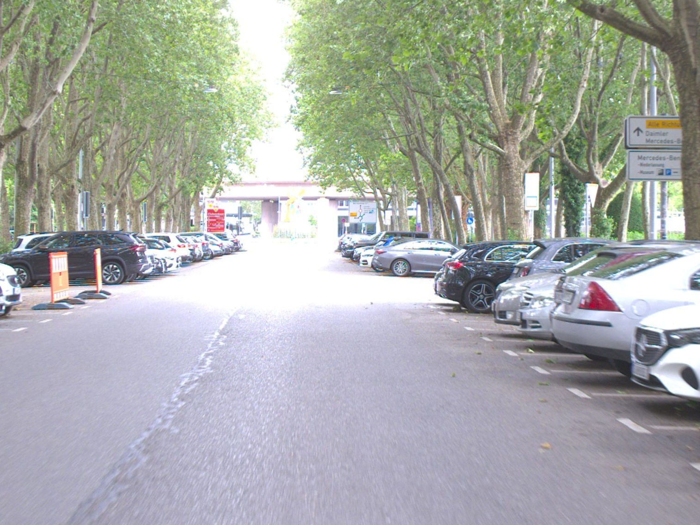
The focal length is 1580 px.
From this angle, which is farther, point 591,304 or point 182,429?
point 591,304

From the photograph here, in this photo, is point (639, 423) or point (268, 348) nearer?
point (639, 423)

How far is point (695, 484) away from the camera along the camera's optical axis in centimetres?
962

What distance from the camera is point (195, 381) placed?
15957 millimetres

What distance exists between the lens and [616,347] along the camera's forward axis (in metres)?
15.5

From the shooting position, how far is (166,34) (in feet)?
181

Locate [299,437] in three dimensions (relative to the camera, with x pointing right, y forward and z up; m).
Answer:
(-0.37, 11.55, -1.27)

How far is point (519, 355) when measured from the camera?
20.0 m

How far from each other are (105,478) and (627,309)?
7361 mm

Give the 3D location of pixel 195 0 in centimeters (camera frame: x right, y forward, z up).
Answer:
(-498, 5086, 838)

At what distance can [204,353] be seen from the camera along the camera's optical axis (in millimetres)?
19887

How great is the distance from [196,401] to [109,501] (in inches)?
211

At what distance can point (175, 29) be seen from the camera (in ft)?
182

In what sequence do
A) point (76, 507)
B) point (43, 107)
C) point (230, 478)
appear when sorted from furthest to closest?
point (43, 107) → point (230, 478) → point (76, 507)

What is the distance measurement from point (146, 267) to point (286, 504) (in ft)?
129

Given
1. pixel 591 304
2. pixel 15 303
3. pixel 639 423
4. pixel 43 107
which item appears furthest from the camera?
pixel 43 107

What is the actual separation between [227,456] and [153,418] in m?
2.34

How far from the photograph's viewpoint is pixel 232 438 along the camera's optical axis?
11436 millimetres

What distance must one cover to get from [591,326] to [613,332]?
25 cm

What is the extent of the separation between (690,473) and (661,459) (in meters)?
0.57

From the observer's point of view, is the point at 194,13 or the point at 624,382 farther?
the point at 194,13

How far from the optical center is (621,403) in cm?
1455

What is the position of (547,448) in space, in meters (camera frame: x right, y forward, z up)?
(1.39, 11.18, -1.30)
